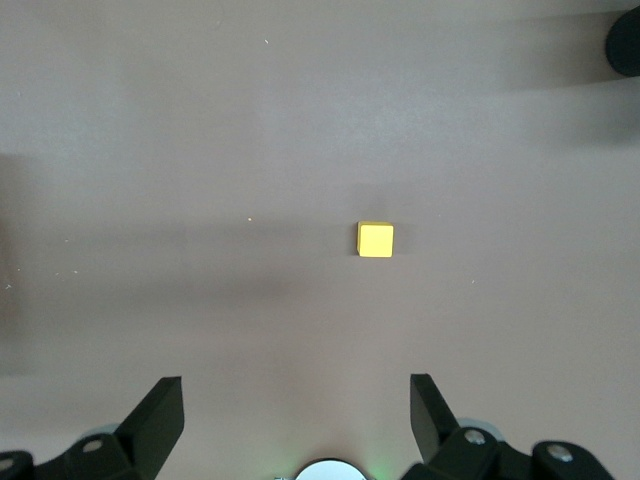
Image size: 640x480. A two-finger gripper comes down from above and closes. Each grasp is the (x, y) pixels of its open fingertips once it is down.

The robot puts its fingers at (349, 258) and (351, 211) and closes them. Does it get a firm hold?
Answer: No

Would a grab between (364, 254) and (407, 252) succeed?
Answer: No

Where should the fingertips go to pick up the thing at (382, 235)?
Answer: [[351, 236], [395, 236]]

